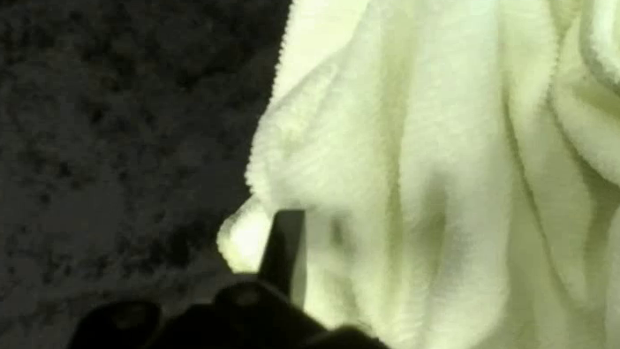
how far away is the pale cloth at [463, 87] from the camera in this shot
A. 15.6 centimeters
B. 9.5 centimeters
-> A. 15.6 centimeters
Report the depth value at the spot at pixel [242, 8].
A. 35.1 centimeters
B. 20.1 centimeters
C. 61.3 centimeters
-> B. 20.1 centimeters
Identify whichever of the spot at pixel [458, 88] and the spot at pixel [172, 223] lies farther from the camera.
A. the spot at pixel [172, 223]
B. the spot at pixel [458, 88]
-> A. the spot at pixel [172, 223]
